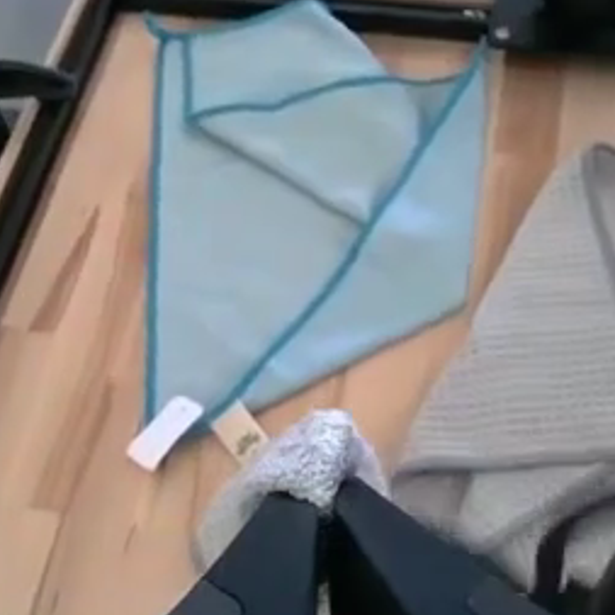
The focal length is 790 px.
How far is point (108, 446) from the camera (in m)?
0.49
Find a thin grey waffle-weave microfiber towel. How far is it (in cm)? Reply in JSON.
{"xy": [579, 377], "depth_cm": 47.9}
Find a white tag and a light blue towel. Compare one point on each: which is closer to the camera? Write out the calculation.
White tag: at (178, 416), depth ≈ 49.3 cm
Light blue towel: at (319, 151), depth ≈ 56.6 cm
Compare the depths: 49.3 < 56.6
Closer: white tag
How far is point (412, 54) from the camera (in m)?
0.60
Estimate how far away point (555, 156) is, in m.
0.55
